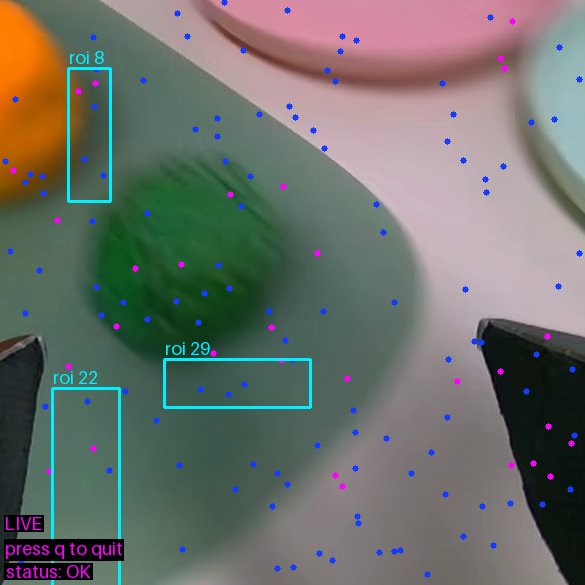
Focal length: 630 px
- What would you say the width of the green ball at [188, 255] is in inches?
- 2.3 inches.
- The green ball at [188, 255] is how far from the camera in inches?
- 6.6 inches.
